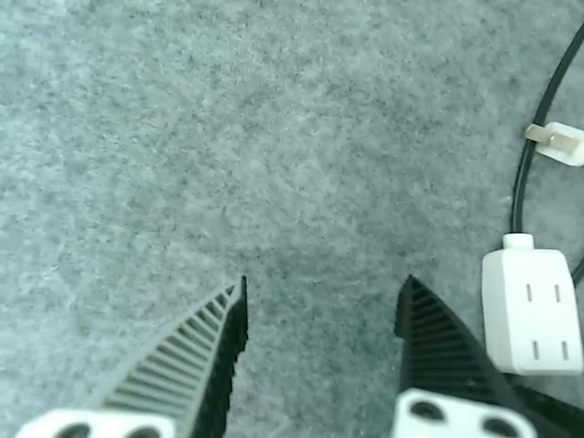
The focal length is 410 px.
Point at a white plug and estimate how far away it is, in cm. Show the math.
Pixel: (530, 309)
Endpoints: (524, 233), (536, 374)
Span in the image = sqrt((536 - 524)**2 + (374 - 233)**2) = 142 px
Actual span ~ 5.7 cm
Depth = focal length * actual span / span in the image = 410 * 5.7 / 142 = 16.5 cm
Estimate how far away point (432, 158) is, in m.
0.184
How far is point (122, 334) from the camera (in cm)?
15.5
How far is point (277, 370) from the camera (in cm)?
16.4
